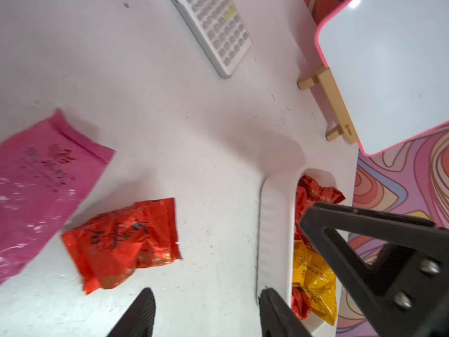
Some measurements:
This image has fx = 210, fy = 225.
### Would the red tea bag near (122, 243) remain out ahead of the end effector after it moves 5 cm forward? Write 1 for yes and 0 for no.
1

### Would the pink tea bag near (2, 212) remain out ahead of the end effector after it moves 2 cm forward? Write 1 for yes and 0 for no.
1

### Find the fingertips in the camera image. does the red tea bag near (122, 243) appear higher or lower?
Higher.

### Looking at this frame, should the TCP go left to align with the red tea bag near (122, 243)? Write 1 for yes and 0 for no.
1

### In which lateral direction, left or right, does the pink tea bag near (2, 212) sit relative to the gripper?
Left.

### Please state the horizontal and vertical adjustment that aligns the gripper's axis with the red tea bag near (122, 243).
6.8 cm left, then 2.8 cm down.

